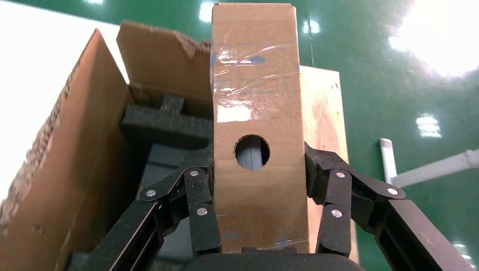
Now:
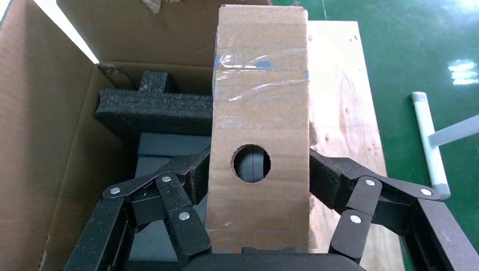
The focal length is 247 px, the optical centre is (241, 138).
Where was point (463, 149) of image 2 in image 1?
[419, 193]
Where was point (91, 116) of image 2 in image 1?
[117, 126]
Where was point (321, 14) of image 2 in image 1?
[309, 61]
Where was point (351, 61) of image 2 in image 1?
[331, 105]
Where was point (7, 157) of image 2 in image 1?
[66, 149]
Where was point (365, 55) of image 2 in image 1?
[343, 101]
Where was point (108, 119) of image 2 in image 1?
[129, 130]
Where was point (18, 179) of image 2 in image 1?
[67, 168]
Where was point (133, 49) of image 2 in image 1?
[162, 77]
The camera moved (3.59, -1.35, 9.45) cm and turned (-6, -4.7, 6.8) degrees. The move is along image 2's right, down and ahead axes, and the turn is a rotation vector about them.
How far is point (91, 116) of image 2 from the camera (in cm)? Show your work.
Match in image 1: (117, 126)
Lens distortion: small
Corrected for the turn = (117, 126) rotated by (6, 4.7, -6.8) degrees = (139, 114)
Shift in x = 139 - 91 = 48 px
Pixels from centre = 139 - 241 = -102 px
Depth = (focal length * move right - pixels from centre * move ahead) / shift = (247 * 3.59 - (-102) * 9.45) / 48 = (886.73 - (-963.9)) / 48 = 1850.63 / 48 = 38.6 cm
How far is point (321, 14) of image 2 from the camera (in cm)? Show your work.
Match in image 1: (309, 61)
Lens distortion: small
Corrected for the turn = (309, 61) rotated by (6, 4.7, -6.8) degrees = (323, 20)
Shift in y = 20 - 14 = 6 px, too small to triangulate
Depth by eye ~ 134.1 cm
